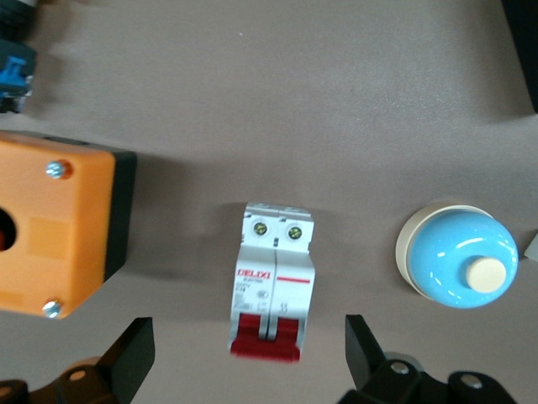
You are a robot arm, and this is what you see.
Roughly where is the circuit breaker relative to the camera, in mm? Use x right, y down, z forward for the axes and give x, y, z. (1, 34, 144)
Estimate the offset from the camera to the blue dome button in mm, expressed along x right, y down, z forward. (100, 29, 173)
